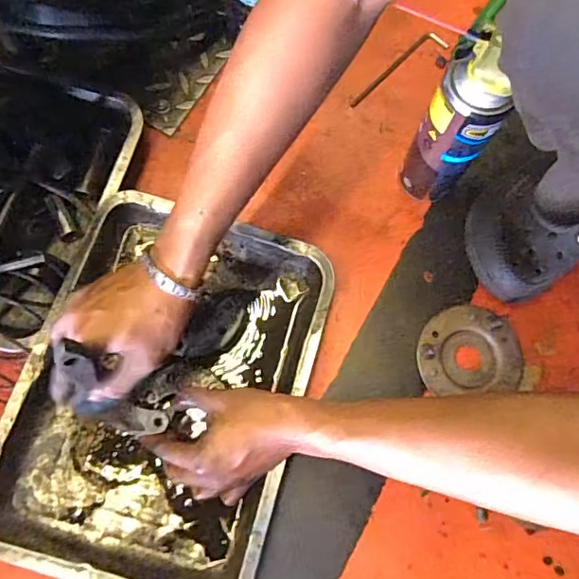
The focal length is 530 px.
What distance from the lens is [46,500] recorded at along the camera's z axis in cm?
52.3

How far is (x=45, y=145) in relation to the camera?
572 millimetres

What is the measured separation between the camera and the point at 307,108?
37.7 centimetres

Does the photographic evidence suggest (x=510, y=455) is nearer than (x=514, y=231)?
Yes

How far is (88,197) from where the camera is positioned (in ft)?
1.916

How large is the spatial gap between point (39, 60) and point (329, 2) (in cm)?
42.5

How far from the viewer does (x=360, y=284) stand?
58.5cm

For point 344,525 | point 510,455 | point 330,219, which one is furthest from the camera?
point 330,219

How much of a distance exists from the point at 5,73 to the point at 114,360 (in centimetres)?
39.4

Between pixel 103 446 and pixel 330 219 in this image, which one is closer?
pixel 103 446

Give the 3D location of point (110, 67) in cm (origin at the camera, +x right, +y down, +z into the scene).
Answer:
(-21.4, -26.6, 62.1)

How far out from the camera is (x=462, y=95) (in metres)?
0.425

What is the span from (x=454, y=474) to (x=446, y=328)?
0.220 m

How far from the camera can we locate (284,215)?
23.66 inches

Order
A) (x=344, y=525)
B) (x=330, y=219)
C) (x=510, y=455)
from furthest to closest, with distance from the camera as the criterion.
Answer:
(x=330, y=219) → (x=344, y=525) → (x=510, y=455)

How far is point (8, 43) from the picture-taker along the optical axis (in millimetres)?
594

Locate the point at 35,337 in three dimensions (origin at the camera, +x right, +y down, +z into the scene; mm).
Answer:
(-241, 44, 519)

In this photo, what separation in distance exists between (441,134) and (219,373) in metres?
0.315

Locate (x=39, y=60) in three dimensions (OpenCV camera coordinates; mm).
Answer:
(-287, -264, 598)

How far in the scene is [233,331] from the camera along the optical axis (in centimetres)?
55.8

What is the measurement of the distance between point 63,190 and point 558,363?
1.853 ft

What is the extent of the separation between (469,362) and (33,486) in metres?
0.449
